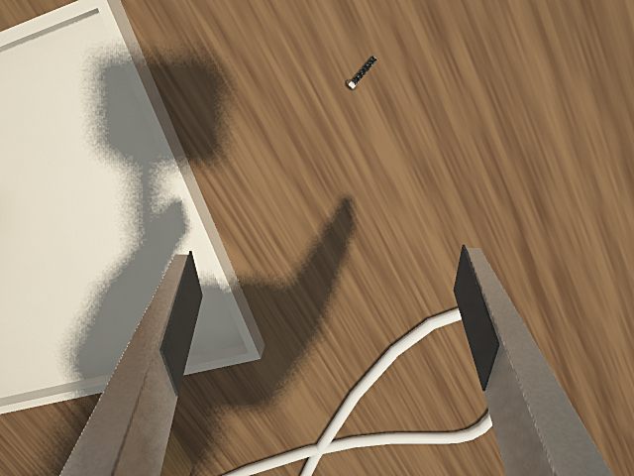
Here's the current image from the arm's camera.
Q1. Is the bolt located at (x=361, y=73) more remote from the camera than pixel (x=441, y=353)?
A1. No.

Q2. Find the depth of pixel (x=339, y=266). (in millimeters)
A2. 261 mm, roughly.

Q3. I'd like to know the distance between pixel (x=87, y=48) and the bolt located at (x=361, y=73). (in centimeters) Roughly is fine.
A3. They're about 12 cm apart.

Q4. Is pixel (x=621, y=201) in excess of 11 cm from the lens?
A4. Yes.

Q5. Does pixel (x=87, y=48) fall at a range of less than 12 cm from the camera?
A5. No.

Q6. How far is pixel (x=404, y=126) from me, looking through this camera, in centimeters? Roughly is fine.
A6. It's about 23 cm away.

